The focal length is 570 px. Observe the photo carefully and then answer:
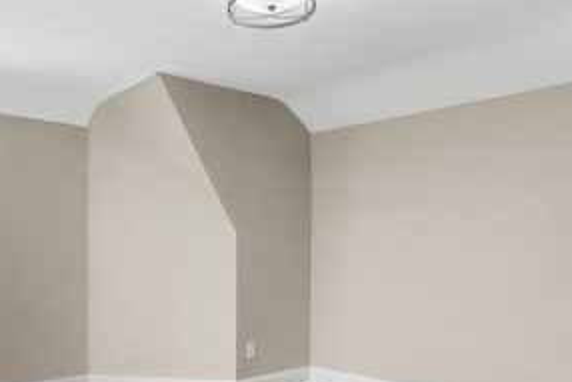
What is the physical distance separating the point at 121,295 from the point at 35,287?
686 mm

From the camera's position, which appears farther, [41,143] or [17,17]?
[41,143]

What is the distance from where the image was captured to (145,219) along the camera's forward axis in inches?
180

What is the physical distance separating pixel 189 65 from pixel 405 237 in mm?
2128

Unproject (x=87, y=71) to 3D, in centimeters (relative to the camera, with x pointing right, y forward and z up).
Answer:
(-142, 398, 84)

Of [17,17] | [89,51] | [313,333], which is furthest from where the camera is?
[313,333]

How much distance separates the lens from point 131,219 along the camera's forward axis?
4596 mm

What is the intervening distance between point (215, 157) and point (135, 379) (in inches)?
76.0

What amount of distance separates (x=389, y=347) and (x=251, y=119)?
216 cm

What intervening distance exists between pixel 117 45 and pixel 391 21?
1.62 m

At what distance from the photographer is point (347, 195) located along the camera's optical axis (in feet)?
16.5

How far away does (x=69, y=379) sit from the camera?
14.4 ft

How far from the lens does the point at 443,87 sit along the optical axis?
14.1 ft

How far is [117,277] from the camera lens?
458 centimetres

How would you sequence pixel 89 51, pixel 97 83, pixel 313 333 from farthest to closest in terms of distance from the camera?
pixel 313 333 → pixel 97 83 → pixel 89 51

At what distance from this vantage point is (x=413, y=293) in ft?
14.9

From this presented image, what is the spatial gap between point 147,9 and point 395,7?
4.24 feet

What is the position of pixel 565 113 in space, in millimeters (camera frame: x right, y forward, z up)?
(1742, 3936, 471)

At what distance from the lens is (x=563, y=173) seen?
12.8ft

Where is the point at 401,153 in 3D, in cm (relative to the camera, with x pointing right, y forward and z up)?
(88, 472, 28)

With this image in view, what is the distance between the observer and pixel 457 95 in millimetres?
4348

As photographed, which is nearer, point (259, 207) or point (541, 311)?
point (541, 311)

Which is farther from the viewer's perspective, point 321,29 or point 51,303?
point 51,303
